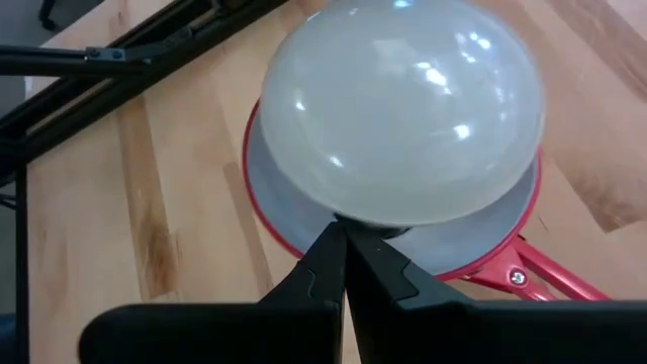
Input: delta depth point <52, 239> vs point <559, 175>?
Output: 15.3 centimetres
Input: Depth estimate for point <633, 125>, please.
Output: 22.0 centimetres
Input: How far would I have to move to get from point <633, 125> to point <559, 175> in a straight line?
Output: 5.6 centimetres
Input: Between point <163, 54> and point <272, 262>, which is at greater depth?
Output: point <163, 54>
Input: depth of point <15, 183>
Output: 42.7 centimetres
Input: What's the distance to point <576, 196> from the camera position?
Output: 22.0 centimetres
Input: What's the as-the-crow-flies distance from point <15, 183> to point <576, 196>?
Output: 60.8 centimetres
